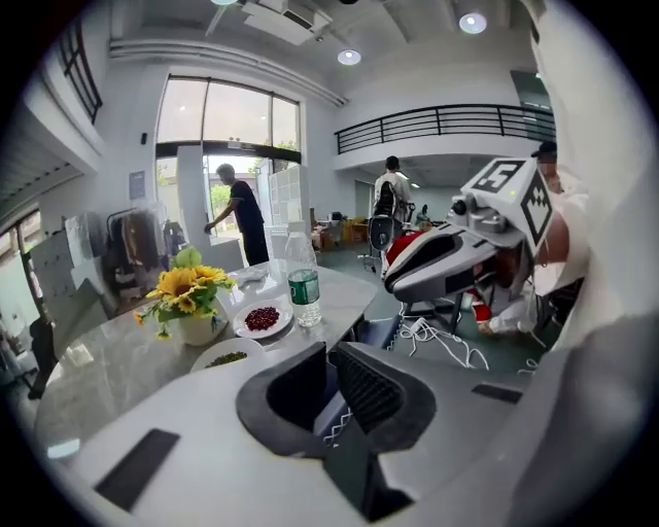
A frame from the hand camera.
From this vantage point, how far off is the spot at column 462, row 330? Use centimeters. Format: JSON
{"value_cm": 108.8}
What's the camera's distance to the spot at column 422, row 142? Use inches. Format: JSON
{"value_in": 110.8}
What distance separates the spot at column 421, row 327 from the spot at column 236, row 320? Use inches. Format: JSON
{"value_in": 54.8}
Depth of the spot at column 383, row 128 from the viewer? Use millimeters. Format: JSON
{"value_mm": 3328}
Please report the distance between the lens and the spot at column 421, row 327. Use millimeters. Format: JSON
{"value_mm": 1190}
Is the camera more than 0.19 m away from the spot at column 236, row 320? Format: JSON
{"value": true}
